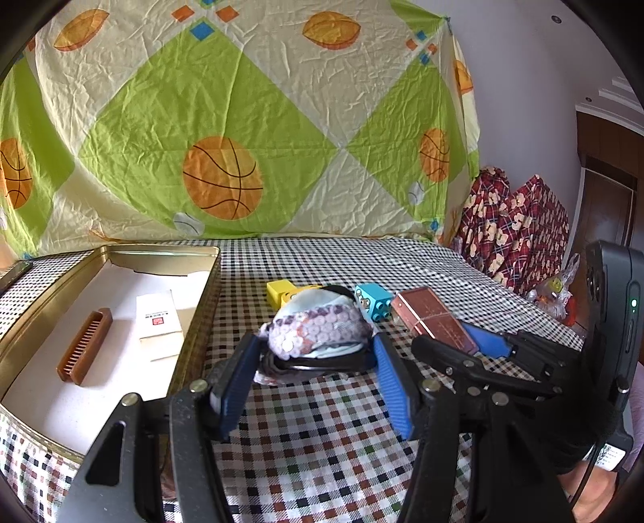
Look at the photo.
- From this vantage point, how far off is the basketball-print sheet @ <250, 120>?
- 0.373 metres
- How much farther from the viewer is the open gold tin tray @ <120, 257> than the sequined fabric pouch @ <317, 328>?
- 0.173 metres
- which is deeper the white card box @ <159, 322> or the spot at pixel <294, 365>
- the white card box @ <159, 322>
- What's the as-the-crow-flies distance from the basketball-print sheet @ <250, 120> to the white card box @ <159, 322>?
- 0.376 metres
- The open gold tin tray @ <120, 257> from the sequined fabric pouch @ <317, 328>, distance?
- 0.338 metres
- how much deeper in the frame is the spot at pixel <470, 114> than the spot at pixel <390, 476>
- 0.420 metres
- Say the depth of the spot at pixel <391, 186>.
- 0.561 metres
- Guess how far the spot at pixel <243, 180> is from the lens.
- 0.422 metres
